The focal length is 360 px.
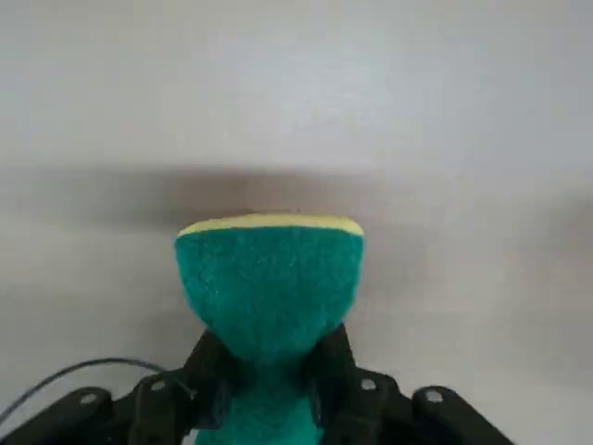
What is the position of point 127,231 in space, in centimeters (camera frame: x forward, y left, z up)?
(18.1, 8.7, -0.3)

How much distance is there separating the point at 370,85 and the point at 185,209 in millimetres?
109

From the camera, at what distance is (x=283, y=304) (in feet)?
0.396

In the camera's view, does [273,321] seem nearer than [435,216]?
Yes

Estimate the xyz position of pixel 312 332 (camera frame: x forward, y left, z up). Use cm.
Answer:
(12.3, -0.5, -3.6)

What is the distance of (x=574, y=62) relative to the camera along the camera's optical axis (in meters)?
0.175

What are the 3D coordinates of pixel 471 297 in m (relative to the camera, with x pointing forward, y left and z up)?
(0.200, -0.096, -0.040)

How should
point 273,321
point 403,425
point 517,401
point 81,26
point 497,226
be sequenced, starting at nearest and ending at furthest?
point 403,425 < point 273,321 < point 81,26 < point 497,226 < point 517,401

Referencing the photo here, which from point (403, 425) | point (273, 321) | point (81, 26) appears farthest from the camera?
point (81, 26)

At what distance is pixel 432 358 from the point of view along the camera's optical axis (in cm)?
20.7

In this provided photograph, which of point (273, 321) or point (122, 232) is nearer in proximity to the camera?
point (273, 321)

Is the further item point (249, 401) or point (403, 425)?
point (249, 401)

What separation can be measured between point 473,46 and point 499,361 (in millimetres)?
174

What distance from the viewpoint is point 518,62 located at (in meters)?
0.173

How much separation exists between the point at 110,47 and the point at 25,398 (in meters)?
0.193

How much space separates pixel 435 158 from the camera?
181 millimetres

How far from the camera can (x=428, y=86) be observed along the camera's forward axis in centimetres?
17.4

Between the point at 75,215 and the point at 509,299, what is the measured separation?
237 millimetres

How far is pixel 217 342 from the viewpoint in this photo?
125mm

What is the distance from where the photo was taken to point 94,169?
0.173 m

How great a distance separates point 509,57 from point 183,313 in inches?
8.27

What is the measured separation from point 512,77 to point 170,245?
19.1 centimetres

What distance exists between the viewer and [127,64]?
16.4cm
